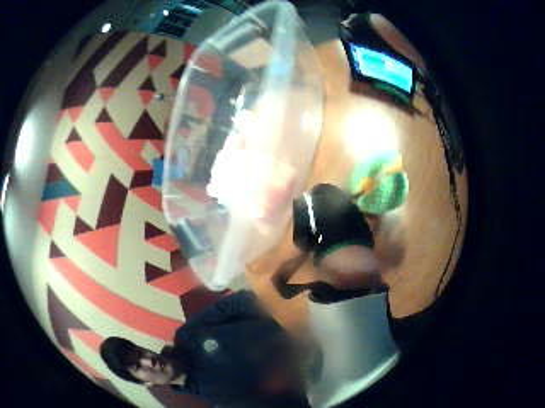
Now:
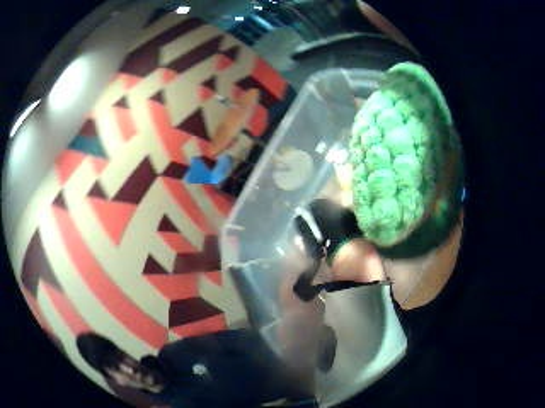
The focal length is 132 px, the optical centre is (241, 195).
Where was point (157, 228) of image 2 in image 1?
[144, 237]
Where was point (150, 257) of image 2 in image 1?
[148, 264]
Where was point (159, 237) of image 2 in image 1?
[148, 244]
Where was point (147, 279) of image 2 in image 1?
[152, 285]
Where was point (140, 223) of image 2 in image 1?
[128, 239]
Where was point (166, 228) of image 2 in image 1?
[152, 234]
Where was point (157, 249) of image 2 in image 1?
[151, 255]
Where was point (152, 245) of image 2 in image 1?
[145, 254]
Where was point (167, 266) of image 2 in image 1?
[165, 266]
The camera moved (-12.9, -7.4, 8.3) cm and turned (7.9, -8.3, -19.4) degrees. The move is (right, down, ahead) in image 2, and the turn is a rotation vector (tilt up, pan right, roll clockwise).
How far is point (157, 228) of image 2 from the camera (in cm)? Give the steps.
In image 1: (144, 237)
Lens distortion: too large to triangulate
Depth ≈ 129.1 cm
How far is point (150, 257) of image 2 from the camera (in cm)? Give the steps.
In image 1: (148, 264)
Lens distortion: too large to triangulate
Depth ≈ 104.5 cm
